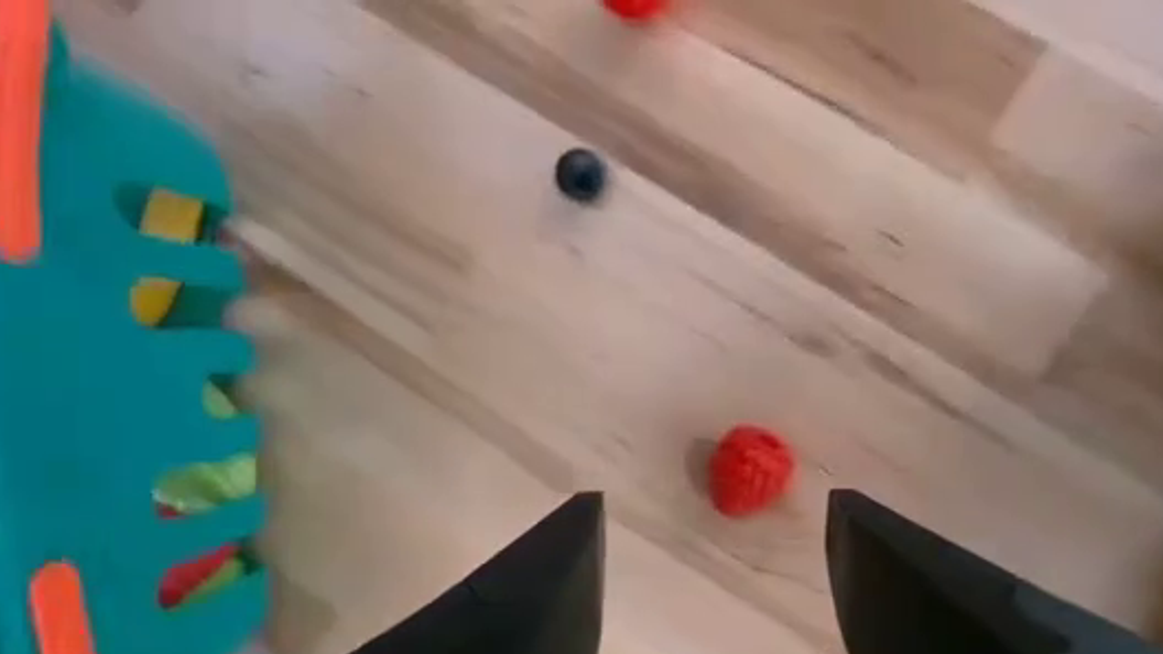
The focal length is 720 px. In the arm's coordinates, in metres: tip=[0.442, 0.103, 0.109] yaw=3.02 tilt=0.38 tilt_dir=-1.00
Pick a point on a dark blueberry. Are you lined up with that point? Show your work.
Dark blueberry: at (580, 170)
Where the gripper would land: (778, 438)
Gap right in the image ≈ -0.060 m
Gap up in the image ≈ 0.079 m
Image right, in the arm's axes = (cos(yaw), sin(yaw)) = (cos(3.02), sin(3.02)) = (-0.993, 0.121)
Image up, in the arm's axes = (-sin(yaw), cos(yaw)) = (-0.121, -0.993)
Move = gap right * image right + gap up * image up = -0.060 * (-0.993, 0.121) + 0.079 * (-0.121, -0.993) = (0.050, -0.086) m
Target = tip + move = (0.442, 0.103) + (0.050, -0.086) = (0.492, 0.017) m
Length of the move = sqrt(0.050^2 + (-0.086)^2) = 0.099 m
Lined up (within 0.02 m)? 0.099 >= 0.02, so no
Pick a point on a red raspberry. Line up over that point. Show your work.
Red raspberry: at (752, 467)
Where the gripper would land: (778, 438)
Gap right in the image ≈ -0.007 m
Gap up in the image ≈ -0.008 m
Image right, in the arm's axes = (cos(yaw), sin(yaw)) = (cos(3.02), sin(3.02)) = (-0.993, 0.121)
Image up, in the arm's axes = (-sin(yaw), cos(yaw)) = (-0.121, -0.993)
Move = gap right * image right + gap up * image up = -0.007 * (-0.993, 0.121) + (-0.008) * (-0.121, -0.993) = (0.008, 0.007) m
Target = tip + move = (0.442, 0.103) + (0.008, 0.007) = (0.450, 0.110) m
Length of the move = sqrt(0.008^2 + 0.007^2) = 0.011 m
Lined up before moving (within 0.02 m)? 0.011 < 0.02, so yes
